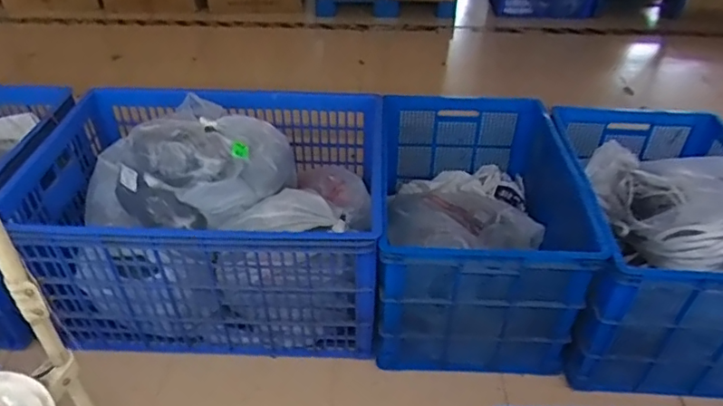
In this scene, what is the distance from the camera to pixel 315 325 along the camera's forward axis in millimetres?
1588

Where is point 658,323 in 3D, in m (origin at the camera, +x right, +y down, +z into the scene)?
(0.789, 0.322, 1.459)

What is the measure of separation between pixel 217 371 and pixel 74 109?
0.96 meters

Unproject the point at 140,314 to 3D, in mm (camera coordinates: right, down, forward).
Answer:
(-629, 319, 1564)

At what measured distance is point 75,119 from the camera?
5.749 ft

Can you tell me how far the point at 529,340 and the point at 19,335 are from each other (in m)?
1.50

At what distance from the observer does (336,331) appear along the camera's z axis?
160.2 cm

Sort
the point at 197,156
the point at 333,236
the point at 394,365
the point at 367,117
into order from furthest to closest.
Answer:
the point at 367,117
the point at 394,365
the point at 197,156
the point at 333,236

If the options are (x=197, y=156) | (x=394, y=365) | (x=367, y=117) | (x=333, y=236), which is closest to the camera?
(x=333, y=236)

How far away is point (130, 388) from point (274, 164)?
0.83 meters

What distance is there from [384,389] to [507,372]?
1.231ft

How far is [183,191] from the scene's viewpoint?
5.090ft

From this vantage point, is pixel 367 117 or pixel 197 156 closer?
pixel 197 156

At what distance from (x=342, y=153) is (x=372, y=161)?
0.386 ft

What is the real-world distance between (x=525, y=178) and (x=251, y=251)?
1.05 meters

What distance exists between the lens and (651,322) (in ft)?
4.79

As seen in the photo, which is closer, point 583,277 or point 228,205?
point 583,277

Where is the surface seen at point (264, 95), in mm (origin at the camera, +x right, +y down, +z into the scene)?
(-334, -368, 1883)

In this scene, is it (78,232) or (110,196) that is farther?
(110,196)

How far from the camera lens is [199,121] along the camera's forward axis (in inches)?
64.33

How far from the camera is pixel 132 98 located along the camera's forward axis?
1.84 metres

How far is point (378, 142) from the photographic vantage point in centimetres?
194.2

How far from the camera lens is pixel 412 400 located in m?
1.68
